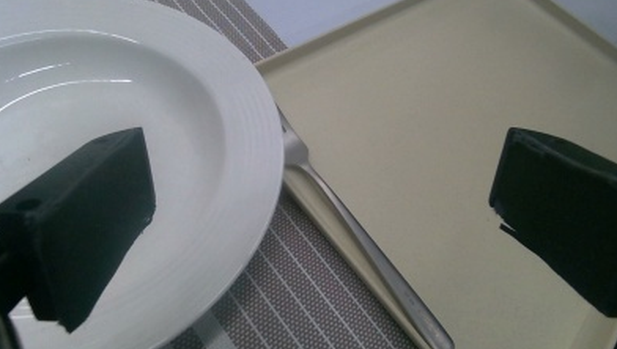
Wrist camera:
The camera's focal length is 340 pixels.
### Find the depth of the plate at column 85, row 101.
approx. 200mm

### How far from the fork at column 378, row 258 is the plate at column 85, row 101?
approx. 196mm

### the depth at the spot at pixel column 32, row 143?
approx. 182mm

### Estimate how far from the lens the fork at column 378, row 258 is.
approx. 196mm

### Please report the distance between the lens and the spot at pixel column 32, row 159.
approx. 178mm

### So which is further, the spot at pixel column 343, row 216 or the spot at pixel column 191, row 235?
the spot at pixel column 343, row 216

### how much deeper in the frame is the spot at pixel column 312, row 46 than the spot at pixel column 422, row 213
approx. 43mm

### Could you work out the distance between the spot at pixel column 343, row 216 and the spot at pixel column 32, row 143?
approx. 178mm

